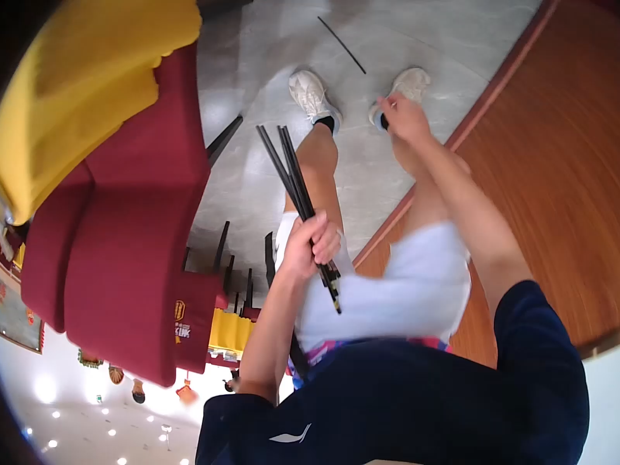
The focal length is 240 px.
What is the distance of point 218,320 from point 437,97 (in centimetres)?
193.4

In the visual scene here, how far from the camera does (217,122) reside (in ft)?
2.889

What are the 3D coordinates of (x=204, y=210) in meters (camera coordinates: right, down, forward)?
(-0.698, -0.145, 1.448)

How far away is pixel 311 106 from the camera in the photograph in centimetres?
72.3

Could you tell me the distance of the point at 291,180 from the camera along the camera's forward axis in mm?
313

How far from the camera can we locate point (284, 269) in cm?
36.9

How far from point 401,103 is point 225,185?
1.068 meters

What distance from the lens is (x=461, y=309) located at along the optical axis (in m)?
0.405

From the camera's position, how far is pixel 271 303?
38.0 centimetres

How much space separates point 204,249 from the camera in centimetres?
182.3

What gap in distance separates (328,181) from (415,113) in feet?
0.729

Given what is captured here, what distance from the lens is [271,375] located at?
1.193 ft

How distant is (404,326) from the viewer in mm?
411

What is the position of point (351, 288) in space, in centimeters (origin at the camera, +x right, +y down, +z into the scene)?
(7.2, 9.9, 40.9)

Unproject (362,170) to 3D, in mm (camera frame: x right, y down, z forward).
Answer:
(248, -299, 1098)

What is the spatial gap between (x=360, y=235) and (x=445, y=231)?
1.189 meters
